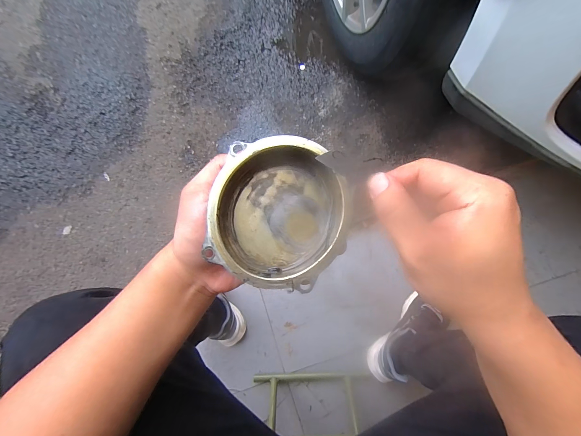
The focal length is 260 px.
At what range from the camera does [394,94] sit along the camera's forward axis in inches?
34.24

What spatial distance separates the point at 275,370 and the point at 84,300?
1.839 feet

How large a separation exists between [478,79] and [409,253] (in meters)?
0.445

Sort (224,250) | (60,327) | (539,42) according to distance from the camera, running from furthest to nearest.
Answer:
(539,42)
(60,327)
(224,250)

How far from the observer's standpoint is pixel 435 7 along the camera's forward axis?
47.0cm

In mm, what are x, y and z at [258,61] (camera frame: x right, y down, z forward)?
(-109, -540, 912)

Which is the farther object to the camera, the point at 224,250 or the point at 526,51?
the point at 526,51

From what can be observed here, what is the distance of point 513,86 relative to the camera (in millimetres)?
407

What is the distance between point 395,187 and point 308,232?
7.6cm

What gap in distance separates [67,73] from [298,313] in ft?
3.707

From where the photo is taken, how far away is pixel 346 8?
0.756 meters

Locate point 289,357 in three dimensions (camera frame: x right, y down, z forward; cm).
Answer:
(-0.2, 37.6, 71.0)

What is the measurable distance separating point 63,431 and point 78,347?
0.053m

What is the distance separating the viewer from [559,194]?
2.499ft

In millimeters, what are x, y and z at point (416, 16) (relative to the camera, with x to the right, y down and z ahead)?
(230, -368, 482)

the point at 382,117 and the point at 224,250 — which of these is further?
the point at 382,117

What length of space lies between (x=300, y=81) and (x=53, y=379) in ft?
3.065

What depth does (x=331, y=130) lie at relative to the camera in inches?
33.67

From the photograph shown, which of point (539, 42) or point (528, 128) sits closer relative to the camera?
point (539, 42)

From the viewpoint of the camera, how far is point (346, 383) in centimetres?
66.2

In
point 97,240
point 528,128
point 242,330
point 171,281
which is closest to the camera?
point 171,281

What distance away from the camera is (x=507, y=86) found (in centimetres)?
41.4

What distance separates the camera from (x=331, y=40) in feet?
3.055
